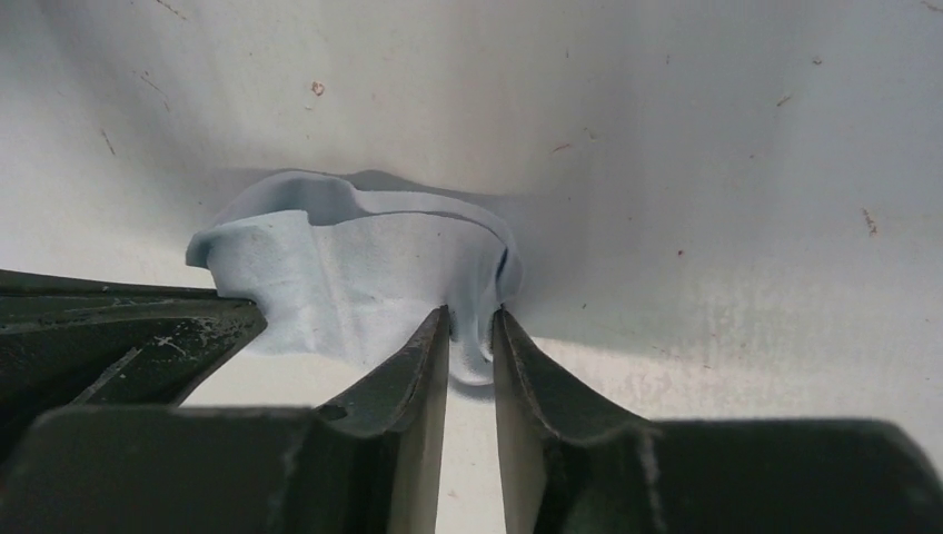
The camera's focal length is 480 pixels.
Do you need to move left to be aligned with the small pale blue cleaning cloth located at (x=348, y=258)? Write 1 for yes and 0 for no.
1
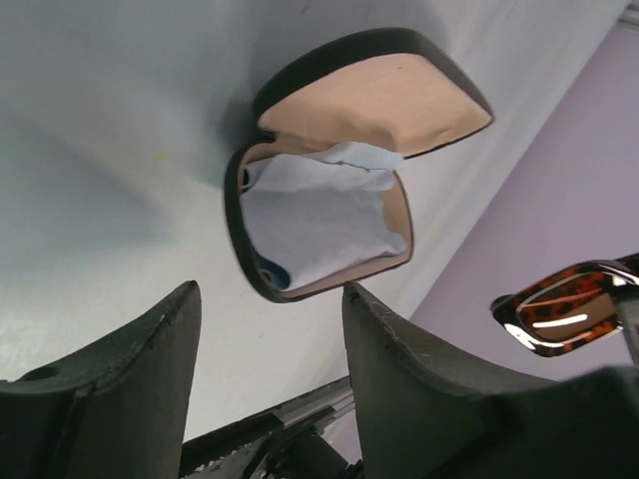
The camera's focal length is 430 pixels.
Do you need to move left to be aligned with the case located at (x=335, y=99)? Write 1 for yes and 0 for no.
0
